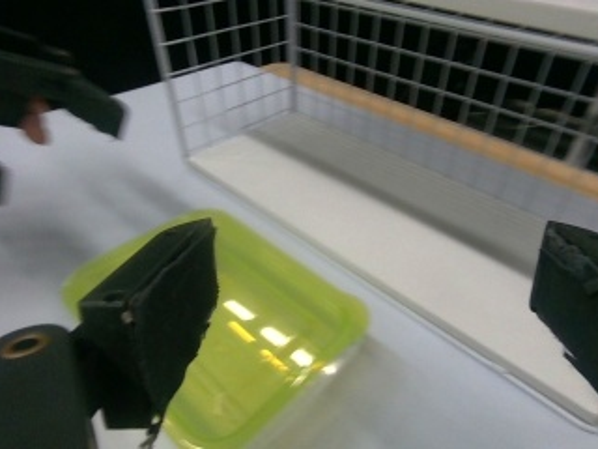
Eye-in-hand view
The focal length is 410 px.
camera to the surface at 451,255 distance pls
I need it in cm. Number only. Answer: 30.3
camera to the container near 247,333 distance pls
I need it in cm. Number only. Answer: 27.0
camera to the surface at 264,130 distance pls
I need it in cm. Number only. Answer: 46.2
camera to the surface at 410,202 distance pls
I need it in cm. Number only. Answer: 35.4
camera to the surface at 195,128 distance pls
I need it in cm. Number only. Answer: 49.1
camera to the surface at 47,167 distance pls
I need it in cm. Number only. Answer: 43.2
